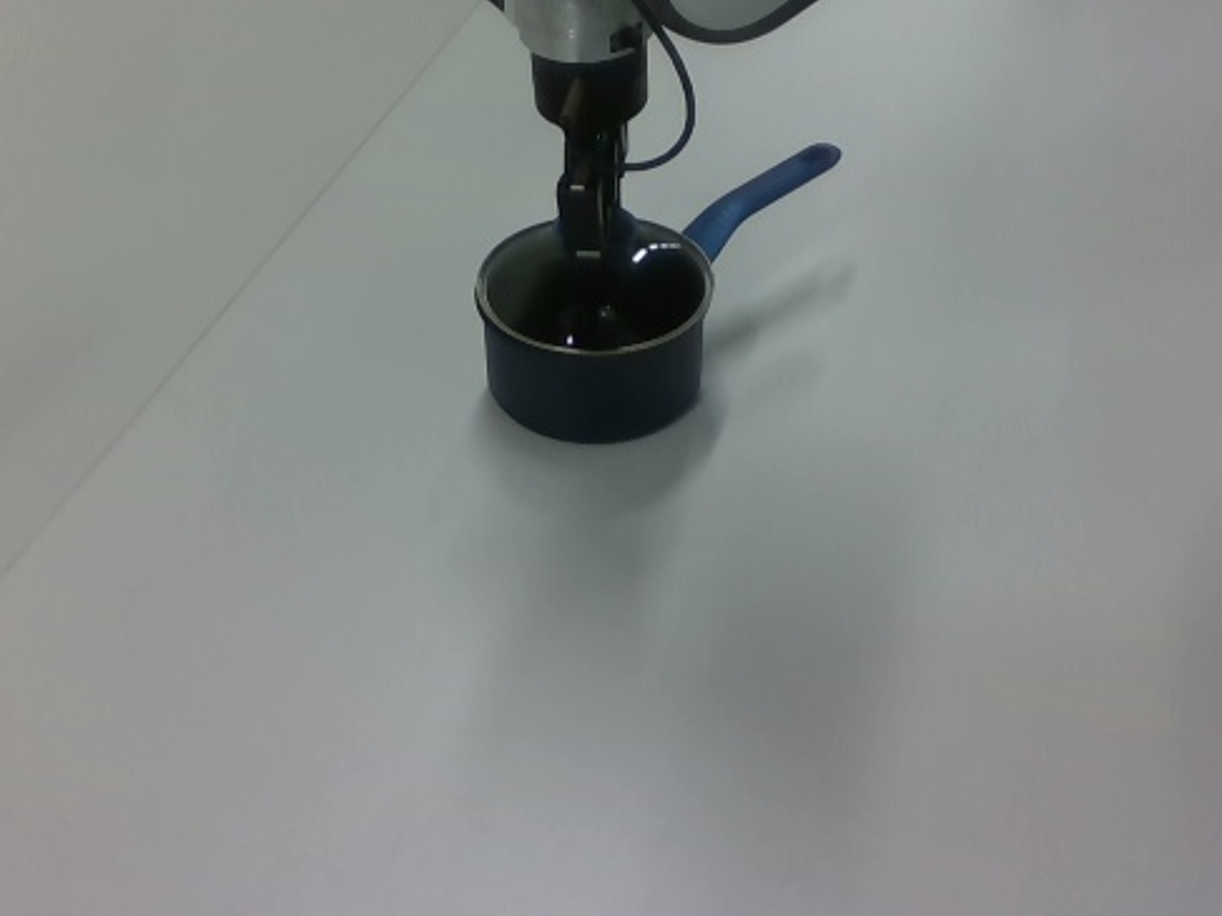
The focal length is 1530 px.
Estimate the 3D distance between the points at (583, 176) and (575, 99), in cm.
5.0
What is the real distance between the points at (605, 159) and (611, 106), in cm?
5.0
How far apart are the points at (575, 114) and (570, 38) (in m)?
0.058
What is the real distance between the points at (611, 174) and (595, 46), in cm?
10.7
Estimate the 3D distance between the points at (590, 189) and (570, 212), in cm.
2.4
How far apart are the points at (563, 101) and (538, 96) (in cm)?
2.4
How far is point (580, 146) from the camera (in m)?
0.976
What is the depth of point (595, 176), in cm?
99.1
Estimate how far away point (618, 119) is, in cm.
96.5
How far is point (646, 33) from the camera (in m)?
0.934
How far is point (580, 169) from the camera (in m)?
0.975
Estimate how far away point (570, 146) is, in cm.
97.8
